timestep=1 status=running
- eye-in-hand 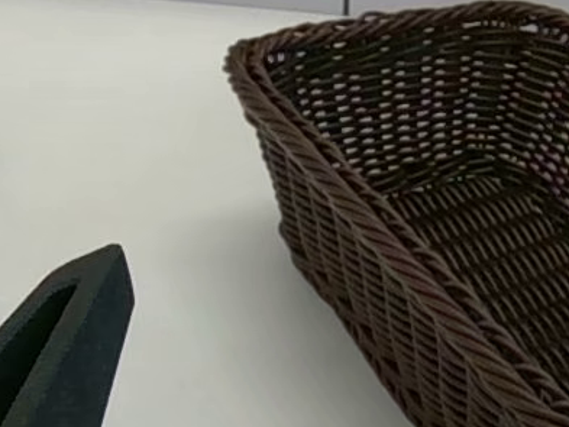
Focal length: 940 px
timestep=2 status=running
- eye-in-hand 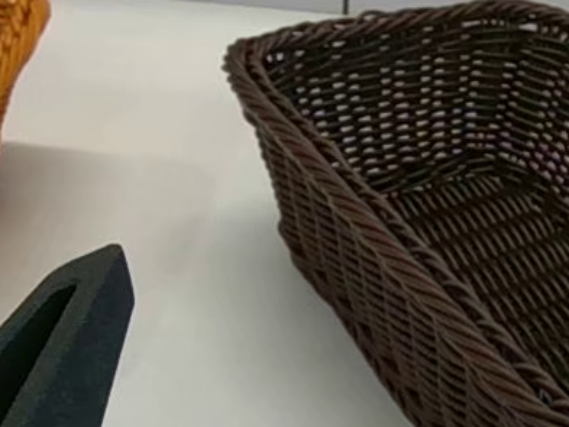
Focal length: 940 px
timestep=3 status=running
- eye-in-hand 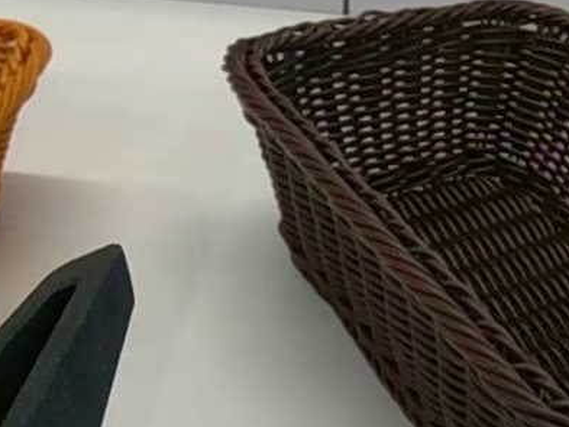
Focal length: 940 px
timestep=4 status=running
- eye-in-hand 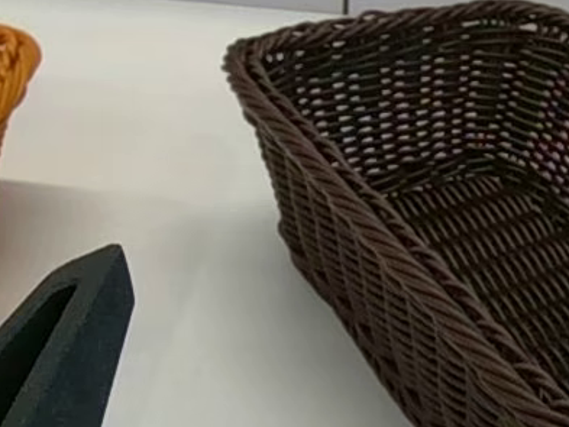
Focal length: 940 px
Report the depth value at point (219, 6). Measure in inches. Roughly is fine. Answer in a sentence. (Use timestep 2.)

Point (219, 6) appears at a camera distance of 28 inches.

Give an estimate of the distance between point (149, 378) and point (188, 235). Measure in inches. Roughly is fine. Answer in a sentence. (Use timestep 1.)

A string stretched from point (149, 378) to point (188, 235) would measure 4 inches.

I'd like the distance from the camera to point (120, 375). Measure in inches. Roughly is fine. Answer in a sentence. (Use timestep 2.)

The picture puts point (120, 375) at a depth of 15 inches.

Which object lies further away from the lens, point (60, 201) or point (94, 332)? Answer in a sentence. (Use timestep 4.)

For point (60, 201) versus point (94, 332), the deeper object is point (60, 201).

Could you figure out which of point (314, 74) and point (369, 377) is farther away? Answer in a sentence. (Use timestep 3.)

Seen from the camera, of point (314, 74) and point (369, 377) the further one is point (314, 74).

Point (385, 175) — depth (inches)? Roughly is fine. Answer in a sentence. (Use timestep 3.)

The estimated depth of point (385, 175) from the camera is 19 inches.

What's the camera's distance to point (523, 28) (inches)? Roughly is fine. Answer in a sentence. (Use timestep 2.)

From the lens, point (523, 28) is about 19 inches away.

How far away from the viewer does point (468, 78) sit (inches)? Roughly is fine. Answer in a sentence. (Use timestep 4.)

The distance between the lens and point (468, 78) is 19 inches.

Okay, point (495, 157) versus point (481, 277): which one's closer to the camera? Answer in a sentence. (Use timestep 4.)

Comparing point (495, 157) with point (481, 277), the nearer to the camera is point (481, 277).

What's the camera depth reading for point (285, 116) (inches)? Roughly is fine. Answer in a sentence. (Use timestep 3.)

The camera is separated from point (285, 116) by 15 inches.

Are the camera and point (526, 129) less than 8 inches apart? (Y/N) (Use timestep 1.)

N

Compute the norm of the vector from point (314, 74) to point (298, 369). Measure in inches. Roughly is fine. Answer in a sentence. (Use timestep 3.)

Measured point to point, point (314, 74) and point (298, 369) are 6 inches apart.

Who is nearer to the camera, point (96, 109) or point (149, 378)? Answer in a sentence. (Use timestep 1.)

Checking point (96, 109) against point (149, 378), the one with less depth is point (149, 378).

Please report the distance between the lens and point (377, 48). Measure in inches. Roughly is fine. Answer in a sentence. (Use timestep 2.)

The range from the camera to point (377, 48) is 18 inches.

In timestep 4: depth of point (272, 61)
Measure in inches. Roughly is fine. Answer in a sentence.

By my estimate, point (272, 61) is 17 inches from the camera.

